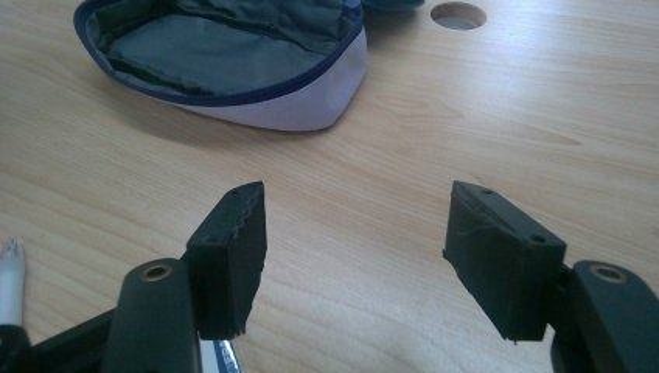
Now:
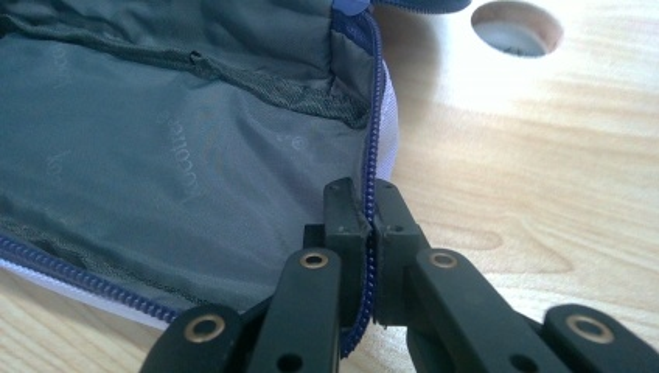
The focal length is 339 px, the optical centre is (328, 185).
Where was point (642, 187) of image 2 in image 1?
[512, 87]
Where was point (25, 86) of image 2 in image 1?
[175, 34]
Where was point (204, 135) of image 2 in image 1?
[269, 59]
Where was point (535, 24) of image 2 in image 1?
[474, 17]
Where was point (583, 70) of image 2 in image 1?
[494, 36]
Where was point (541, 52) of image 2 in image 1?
[472, 28]
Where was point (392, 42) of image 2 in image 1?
[380, 22]
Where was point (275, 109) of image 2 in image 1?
[309, 49]
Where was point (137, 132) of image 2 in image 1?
[233, 57]
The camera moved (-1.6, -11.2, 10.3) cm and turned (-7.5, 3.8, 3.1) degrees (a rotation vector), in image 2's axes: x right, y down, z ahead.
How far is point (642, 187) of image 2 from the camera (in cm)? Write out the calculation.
Same point in image 1: (512, 87)
Lens distortion: small
Without the rotation = (512, 87) rotated by (7.5, -3.8, -3.1) degrees = (485, 31)
Disparity in x = 485 - 642 = -157 px
Pixels from centre = 485 - 328 = 157 px
Depth = (focal length * move right - pixels from centre * move ahead) / disparity = (339 * (-1.6) - 157 * 10.3) / (-157) = (-542.4 - 1617.1) / (-157) = -2159.5 / (-157) = 13.8 cm
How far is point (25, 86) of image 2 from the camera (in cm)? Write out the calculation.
Same point in image 1: (175, 34)
Lens distortion: small
Without the rotation = (175, 34) rotated by (7.5, -3.8, -3.1) degrees = (125, -19)
Disparity in y = -19 - 86 = -105 px
Pixels from centre = -19 - 185 = -204 px
Depth = (focal length * move down - pixels from centre * move ahead) / disparity = (339 * (-11.2) - (-204) * 10.3) / (-105) = (-3796.8 - (-2101.2)) / (-105) = -1695.6 / (-105) = 16.1 cm
